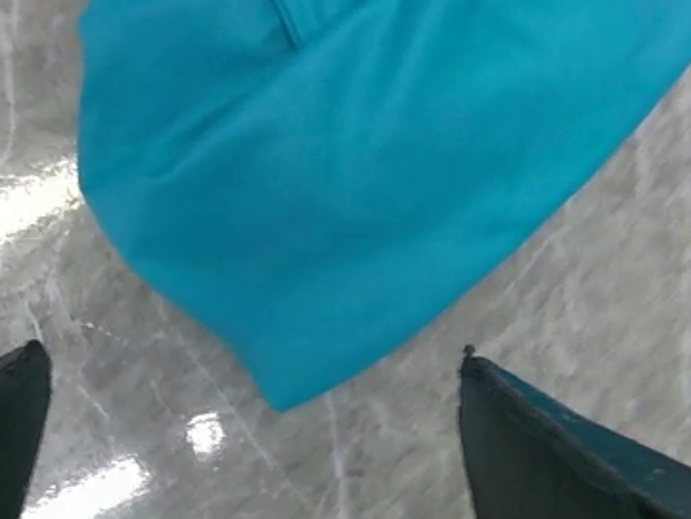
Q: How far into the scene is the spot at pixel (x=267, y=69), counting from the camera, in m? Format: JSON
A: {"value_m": 0.315}
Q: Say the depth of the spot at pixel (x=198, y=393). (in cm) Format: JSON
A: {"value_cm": 33.8}
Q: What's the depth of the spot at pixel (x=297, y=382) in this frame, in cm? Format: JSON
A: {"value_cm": 34.0}
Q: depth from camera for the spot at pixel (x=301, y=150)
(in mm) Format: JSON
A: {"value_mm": 314}
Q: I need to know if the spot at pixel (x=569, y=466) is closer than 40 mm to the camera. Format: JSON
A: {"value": false}
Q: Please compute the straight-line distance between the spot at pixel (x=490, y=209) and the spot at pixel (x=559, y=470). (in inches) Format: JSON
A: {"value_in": 10.7}
